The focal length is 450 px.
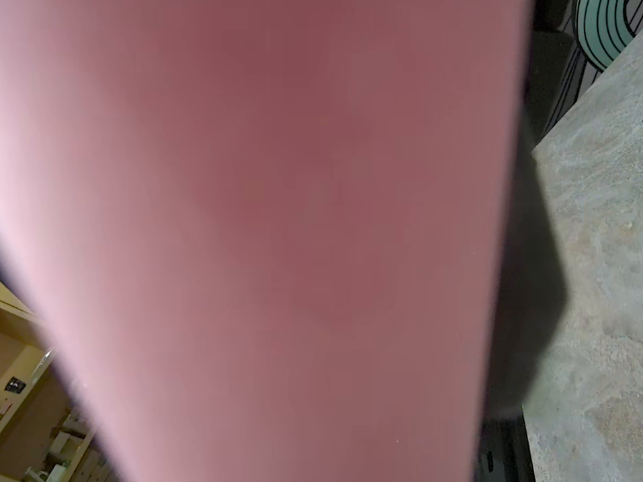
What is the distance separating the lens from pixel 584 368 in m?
0.335

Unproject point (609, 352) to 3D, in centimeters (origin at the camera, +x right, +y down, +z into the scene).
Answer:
(20.6, 7.3, 32.0)

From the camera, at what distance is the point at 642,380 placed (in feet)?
0.948

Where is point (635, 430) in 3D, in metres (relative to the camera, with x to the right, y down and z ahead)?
(0.196, 0.110, 0.281)

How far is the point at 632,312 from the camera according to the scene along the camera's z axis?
12.41 inches

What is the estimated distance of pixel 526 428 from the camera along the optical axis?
14.42 inches

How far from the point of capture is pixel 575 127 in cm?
46.3

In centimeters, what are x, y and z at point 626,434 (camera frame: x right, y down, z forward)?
(19.4, 11.3, 28.5)

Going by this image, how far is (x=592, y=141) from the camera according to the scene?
429 mm

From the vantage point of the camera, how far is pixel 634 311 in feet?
1.029

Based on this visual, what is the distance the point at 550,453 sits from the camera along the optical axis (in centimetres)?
33.4

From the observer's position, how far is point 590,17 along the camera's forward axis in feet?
1.605
